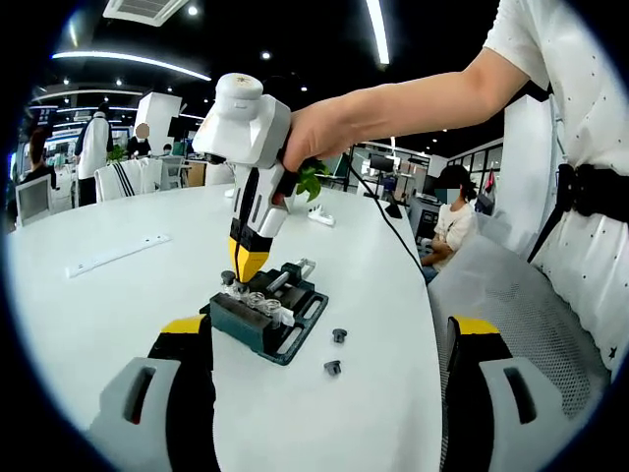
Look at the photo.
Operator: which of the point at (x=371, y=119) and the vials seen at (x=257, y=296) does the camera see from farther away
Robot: The vials seen at (x=257, y=296)
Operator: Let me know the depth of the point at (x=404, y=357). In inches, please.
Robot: 8.6 in
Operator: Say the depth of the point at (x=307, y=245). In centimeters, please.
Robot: 53.3 cm
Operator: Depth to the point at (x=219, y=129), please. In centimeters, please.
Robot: 13.2 cm
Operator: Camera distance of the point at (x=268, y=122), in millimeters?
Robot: 148 mm
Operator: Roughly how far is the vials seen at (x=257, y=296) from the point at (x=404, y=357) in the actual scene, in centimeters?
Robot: 20.1 cm
